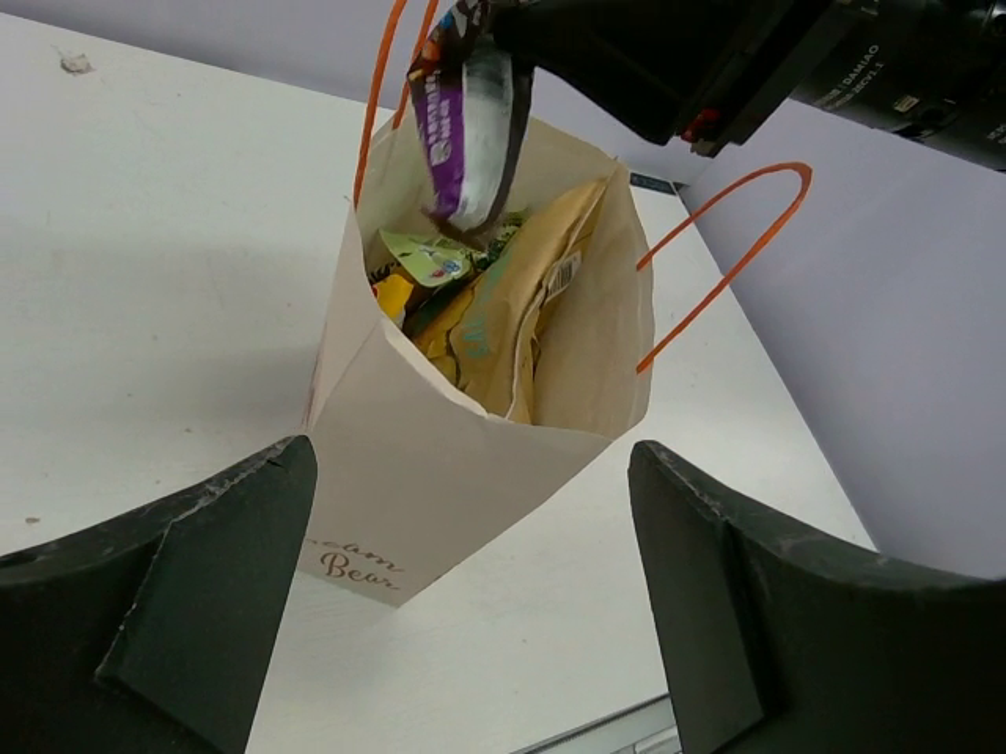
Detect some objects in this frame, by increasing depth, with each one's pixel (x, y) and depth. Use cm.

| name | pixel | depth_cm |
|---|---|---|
| white paper gift bag | [415, 476] | 29.1 |
| brown snack package | [513, 300] | 30.0 |
| yellow snack package | [393, 292] | 33.5 |
| green snack package | [437, 261] | 34.8 |

